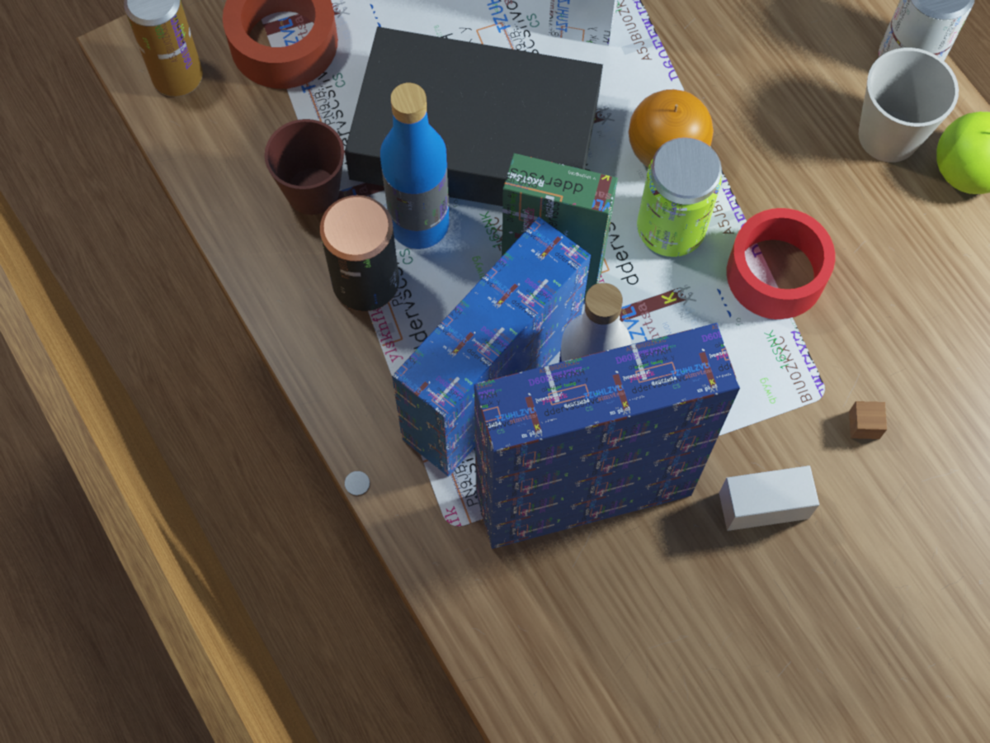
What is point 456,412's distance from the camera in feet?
4.135

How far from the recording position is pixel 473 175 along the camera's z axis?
1.446 meters

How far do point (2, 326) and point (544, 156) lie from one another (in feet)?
2.019

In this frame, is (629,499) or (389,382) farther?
(389,382)

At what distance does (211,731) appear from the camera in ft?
2.963

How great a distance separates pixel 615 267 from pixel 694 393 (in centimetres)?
37.2

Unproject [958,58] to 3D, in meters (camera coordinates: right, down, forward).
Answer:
(0.801, -0.541, 2.582)

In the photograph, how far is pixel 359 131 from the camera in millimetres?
1459

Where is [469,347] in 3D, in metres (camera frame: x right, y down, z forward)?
(-0.021, -0.021, 1.260)

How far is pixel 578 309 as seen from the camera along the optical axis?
1.391 meters

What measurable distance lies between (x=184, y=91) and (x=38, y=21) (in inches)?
47.73

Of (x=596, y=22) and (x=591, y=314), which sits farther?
(x=596, y=22)

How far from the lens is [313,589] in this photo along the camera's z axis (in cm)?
223.5

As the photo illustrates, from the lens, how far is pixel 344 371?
1.430 meters

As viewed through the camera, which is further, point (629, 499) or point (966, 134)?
point (966, 134)

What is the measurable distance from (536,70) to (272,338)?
372mm

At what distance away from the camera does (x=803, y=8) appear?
1.584m
